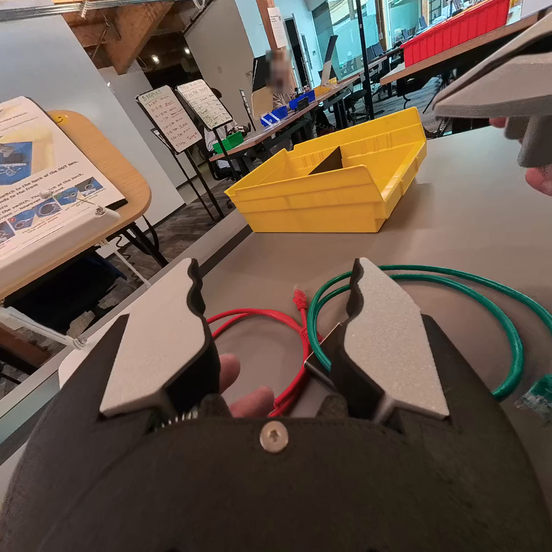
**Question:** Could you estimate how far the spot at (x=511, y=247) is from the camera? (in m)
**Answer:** 0.228

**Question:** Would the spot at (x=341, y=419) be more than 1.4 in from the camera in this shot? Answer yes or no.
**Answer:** Yes

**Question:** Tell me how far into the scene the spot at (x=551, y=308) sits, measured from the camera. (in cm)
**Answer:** 17.5

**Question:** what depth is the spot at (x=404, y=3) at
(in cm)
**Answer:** 482.8

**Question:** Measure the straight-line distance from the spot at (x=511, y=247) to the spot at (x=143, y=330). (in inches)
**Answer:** 12.5

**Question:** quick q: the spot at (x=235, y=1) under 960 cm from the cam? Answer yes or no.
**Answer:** Yes

